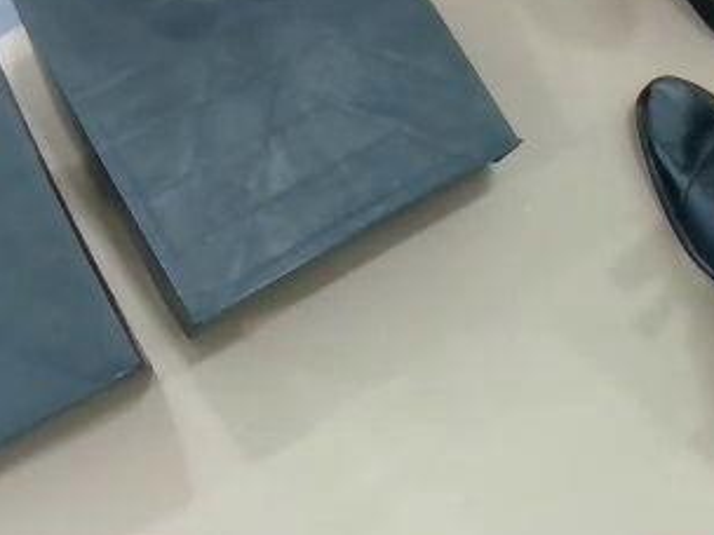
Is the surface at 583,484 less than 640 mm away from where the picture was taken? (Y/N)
Y
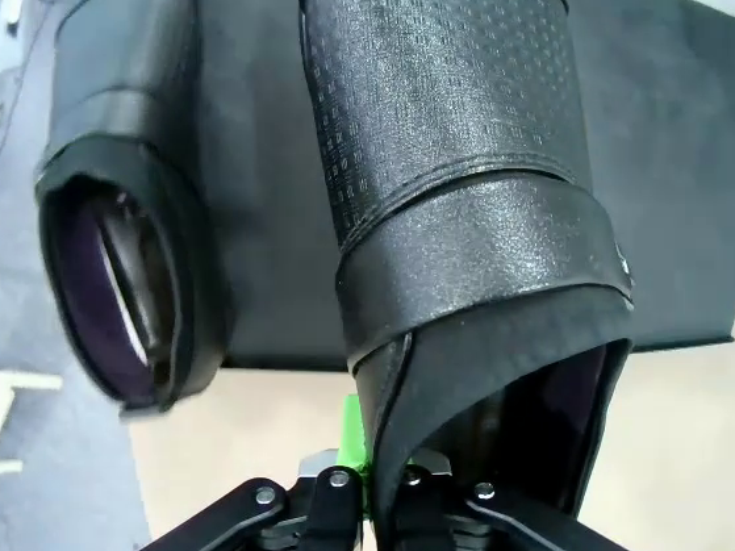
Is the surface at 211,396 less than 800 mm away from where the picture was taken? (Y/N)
Y
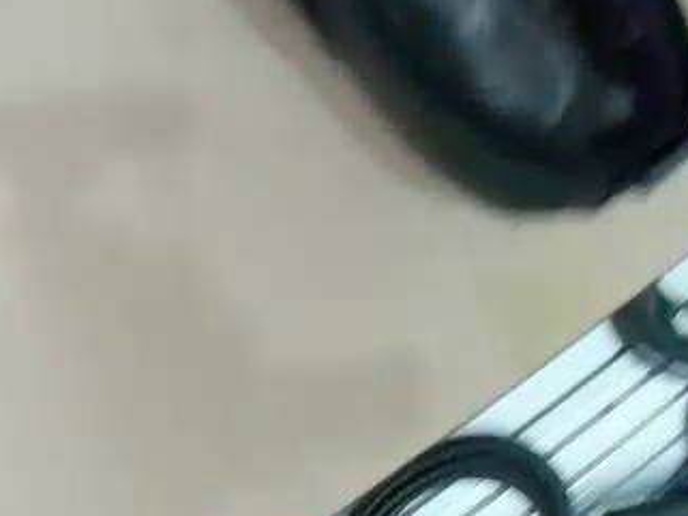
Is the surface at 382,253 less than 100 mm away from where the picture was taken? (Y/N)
N
